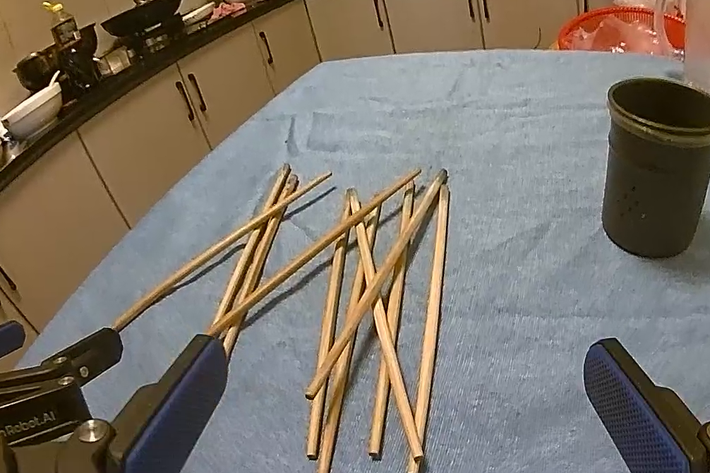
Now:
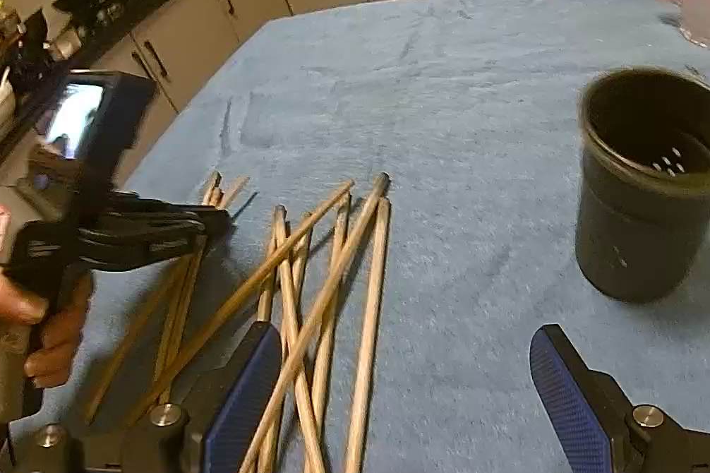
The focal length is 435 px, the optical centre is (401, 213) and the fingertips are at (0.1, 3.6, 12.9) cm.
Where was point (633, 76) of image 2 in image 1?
[649, 81]
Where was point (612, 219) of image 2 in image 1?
[634, 175]
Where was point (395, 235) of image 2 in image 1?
[455, 211]
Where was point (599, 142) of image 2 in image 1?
[624, 112]
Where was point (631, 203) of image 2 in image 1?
[649, 159]
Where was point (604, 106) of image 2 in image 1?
[627, 94]
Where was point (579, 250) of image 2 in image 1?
[606, 221]
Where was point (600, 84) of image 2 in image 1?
[624, 82]
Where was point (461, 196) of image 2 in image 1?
[508, 188]
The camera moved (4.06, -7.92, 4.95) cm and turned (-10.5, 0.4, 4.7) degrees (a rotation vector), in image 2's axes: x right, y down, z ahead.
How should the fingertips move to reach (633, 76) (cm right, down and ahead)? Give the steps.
Match in image 1: (649, 81)
Lens distortion: too large to triangulate
Estimated depth ≈ 18.2 cm
Right of the camera ≈ 11.3 cm
Down from the camera ≈ -6.7 cm
Offset = (right, down, depth) - fingertips = (11.3, -6.7, 18.2) - (0.1, 3.6, 12.9) = (11.2, -10.3, 5.3) cm
Would closing now pinch that exact spot? no
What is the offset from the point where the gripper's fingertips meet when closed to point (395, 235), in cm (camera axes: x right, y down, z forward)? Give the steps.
Match in image 1: (455, 211)
Lens distortion: small
Corrected for the turn = (455, 211) rotated by (10.5, -0.4, -4.7) degrees = (449, 126)
Parallax in y = 126 - 235 = -109 px
Pixels from centre = 126 - 213 = -87 px
Depth = (focal length · move down - pixels from centre · move ahead) / parallax = (435 · (-7.92) - (-87) · 4.95) / (-109) = (-3445.2 - (-430.65)) / (-109) = -3014.55 / (-109) = 27.7 cm
Right of the camera = (x - centre x) · depth / focal length = (395 - 401) · 27.7 / 435 = -0.4 cm
Down from the camera = (y - centre y) · depth / focal length = (235 - 213) · 27.7 / 435 = 1.4 cm
Offset = (right, down, depth) - fingertips = (-0.4, 1.4, 27.7) - (0.1, 3.6, 12.9) = (-0.5, -2.2, 14.8) cm
Would closing now pinch that exact spot? no
